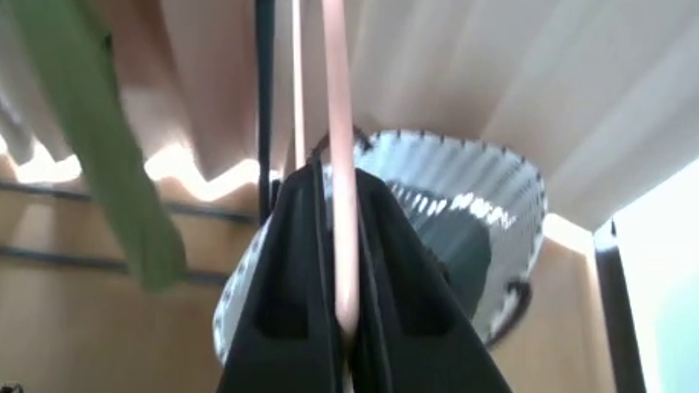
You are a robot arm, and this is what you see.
### Distance of the spot at pixel (20, 306) relative to the spot at pixel (156, 383) in centimetres? No need to be exact.
The distance is about 35 cm.

### Depth estimate for the spot at pixel (68, 98), please. In centimetres, please. No need to be exact.
The spot at pixel (68, 98) sits about 38 cm away.

### Compute the depth of the spot at pixel (20, 306) in camera coordinates. In centimetres, please. No need to be exact.
The depth is 98 cm.

### I'd like the distance from the camera to the spot at pixel (83, 260). In centimetres, please. No need to be exact.
It's 104 cm away.

### Length of the straight line joining the spot at pixel (497, 31) and the spot at pixel (83, 260) in centimetres? No need to be exact.
Straight line: 95 cm.

### Is the spot at pixel (435, 116) more than 70 cm from where the picture was taken? Yes or no?
Yes

### Tell me how far into the scene the spot at pixel (497, 31) sits, measured from the camera. In centimetres, please. No need to be exact.
Around 79 cm.

